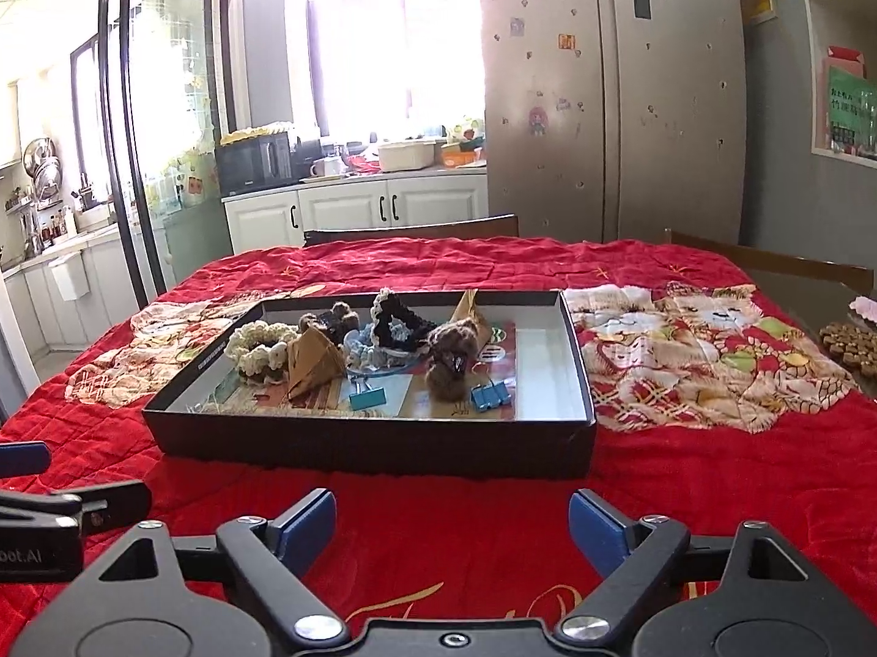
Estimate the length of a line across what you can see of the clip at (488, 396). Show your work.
True span ≈ 2.8 cm
Edge pixels: (471, 402), (507, 390)
Span in the image = √((507 - 471)² + (402 - 390)²) = 38 px
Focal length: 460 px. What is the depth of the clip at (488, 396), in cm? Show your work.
Distance from the camera = focal length × true span / span in the image = 460 × 2.8 / 38 = 33.9 cm
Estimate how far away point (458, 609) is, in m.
0.20
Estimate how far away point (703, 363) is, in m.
0.38
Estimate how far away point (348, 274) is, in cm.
64.2
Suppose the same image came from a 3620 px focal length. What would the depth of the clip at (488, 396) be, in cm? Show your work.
Distance from the camera = focal length × true span / span in the image = 3620 × 2.8 / 38 = 266.7 cm
